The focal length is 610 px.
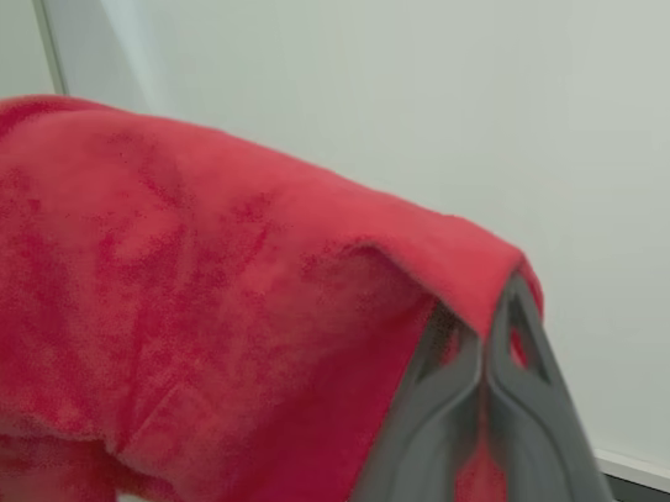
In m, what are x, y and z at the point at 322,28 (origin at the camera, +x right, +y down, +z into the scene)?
(-0.013, -0.227, 0.635)

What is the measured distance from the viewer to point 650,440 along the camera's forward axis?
0.563 meters

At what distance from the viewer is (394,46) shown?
1.940 feet

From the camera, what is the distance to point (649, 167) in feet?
1.597

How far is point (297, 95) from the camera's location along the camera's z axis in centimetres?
67.9

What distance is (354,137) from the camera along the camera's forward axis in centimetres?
65.6

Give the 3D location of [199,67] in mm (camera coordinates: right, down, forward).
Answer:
(-152, -211, 748)

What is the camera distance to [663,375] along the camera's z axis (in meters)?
0.536

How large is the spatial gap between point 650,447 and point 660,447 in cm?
1.0

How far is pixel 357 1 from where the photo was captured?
60.0cm

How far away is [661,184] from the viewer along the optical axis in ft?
1.591

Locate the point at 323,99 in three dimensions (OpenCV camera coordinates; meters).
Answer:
(-0.012, -0.162, 0.663)

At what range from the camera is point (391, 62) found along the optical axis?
597 mm

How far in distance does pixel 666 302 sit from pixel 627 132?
16.8cm
